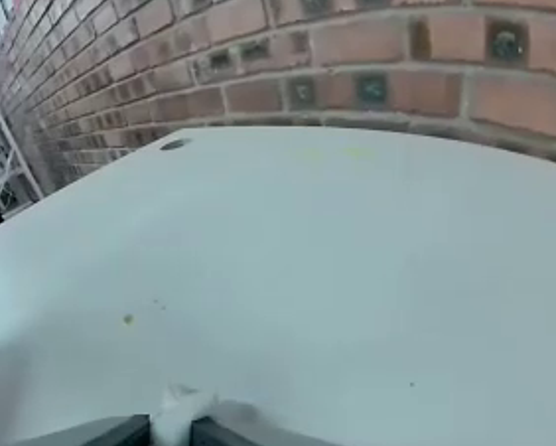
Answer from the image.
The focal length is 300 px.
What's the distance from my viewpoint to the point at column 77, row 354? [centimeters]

12.4cm

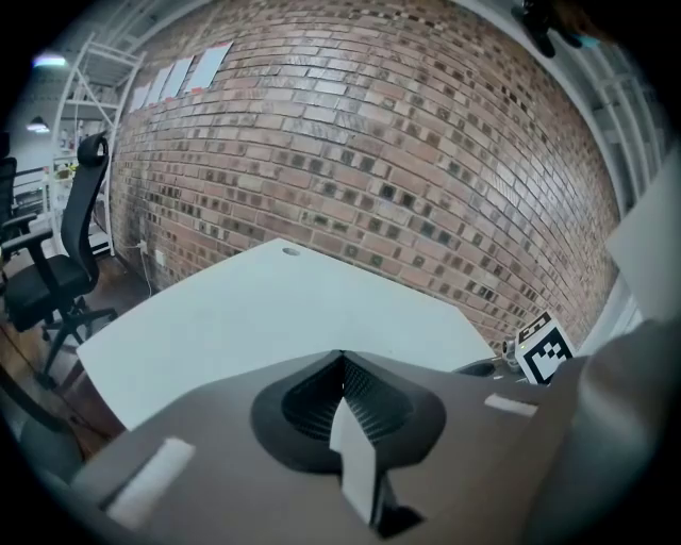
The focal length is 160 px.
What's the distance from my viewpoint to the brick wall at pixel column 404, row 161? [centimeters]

45.3cm

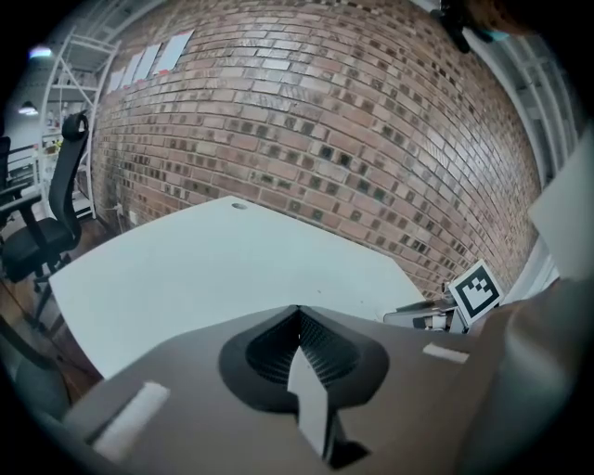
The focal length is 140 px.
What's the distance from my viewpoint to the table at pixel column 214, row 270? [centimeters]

20.0cm

